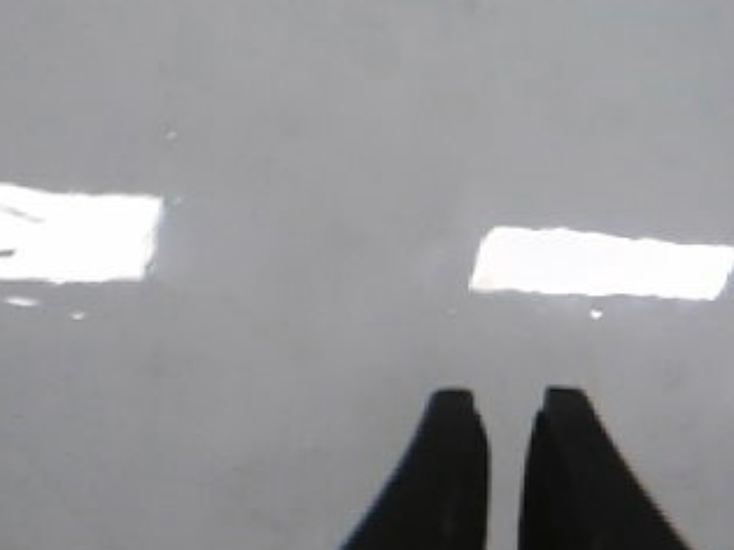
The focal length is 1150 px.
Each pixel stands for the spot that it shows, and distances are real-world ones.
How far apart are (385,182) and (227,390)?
3.52 inches

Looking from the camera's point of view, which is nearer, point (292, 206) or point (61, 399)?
point (61, 399)

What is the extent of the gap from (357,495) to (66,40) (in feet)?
0.450

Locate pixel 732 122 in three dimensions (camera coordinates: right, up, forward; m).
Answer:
(0.165, 0.068, 0.503)

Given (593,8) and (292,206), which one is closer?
(292,206)

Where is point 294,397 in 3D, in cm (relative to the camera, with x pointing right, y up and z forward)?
(-1.8, -3.1, 30.5)

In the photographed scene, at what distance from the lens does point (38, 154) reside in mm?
284

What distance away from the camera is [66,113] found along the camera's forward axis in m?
0.292

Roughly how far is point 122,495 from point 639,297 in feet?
0.694

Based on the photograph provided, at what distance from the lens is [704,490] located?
1.301ft

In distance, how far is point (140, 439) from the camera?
0.276m

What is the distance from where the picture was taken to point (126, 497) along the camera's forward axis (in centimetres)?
27.0

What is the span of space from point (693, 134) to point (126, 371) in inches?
11.34

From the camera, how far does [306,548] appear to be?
0.292 meters

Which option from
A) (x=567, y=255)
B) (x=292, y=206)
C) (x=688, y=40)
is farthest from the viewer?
(x=688, y=40)

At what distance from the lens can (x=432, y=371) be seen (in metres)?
0.337

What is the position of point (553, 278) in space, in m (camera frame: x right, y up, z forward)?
(0.063, -0.002, 0.385)

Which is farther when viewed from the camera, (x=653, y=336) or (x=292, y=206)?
(x=653, y=336)

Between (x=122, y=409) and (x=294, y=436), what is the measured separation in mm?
46

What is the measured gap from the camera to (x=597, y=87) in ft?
1.451

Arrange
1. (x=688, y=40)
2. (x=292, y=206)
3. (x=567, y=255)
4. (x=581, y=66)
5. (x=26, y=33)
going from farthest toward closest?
(x=688, y=40), (x=581, y=66), (x=567, y=255), (x=292, y=206), (x=26, y=33)

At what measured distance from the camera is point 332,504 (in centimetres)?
30.1

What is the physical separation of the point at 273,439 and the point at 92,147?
0.085 m
